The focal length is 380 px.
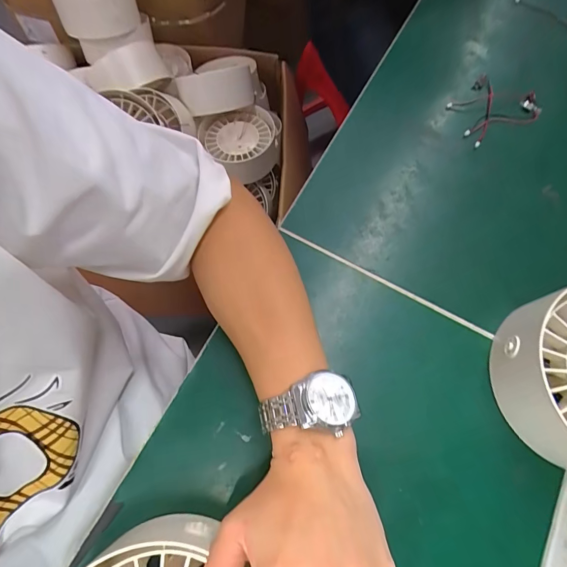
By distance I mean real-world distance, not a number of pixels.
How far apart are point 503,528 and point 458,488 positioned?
3.9cm

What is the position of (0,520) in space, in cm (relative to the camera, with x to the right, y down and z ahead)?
(-22.0, 18.4, 29.1)

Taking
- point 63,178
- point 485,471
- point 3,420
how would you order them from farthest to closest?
1. point 485,471
2. point 3,420
3. point 63,178

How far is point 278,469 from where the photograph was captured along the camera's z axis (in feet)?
0.760

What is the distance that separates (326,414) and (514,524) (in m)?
0.182

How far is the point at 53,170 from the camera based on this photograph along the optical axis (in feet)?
0.635

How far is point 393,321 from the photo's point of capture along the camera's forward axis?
340mm

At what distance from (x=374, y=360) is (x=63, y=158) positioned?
0.909 ft

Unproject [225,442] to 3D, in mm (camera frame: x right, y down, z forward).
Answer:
(-44, 122, 289)

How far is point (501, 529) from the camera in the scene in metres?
0.282

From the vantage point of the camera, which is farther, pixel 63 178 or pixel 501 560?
pixel 501 560

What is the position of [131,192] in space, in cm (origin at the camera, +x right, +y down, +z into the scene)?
(-9.0, -5.3, 22.1)

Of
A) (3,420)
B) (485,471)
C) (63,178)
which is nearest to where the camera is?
(63,178)

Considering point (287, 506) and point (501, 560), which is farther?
point (501, 560)

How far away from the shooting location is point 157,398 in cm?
40.7

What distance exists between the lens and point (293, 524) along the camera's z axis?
0.645 feet

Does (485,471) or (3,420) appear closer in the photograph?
(3,420)

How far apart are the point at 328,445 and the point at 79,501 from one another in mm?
248

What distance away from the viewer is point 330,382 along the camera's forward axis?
247mm

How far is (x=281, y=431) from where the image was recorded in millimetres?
239

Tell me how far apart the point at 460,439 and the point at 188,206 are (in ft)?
0.925

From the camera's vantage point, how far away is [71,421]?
0.277 metres

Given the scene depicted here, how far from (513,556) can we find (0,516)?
389 millimetres
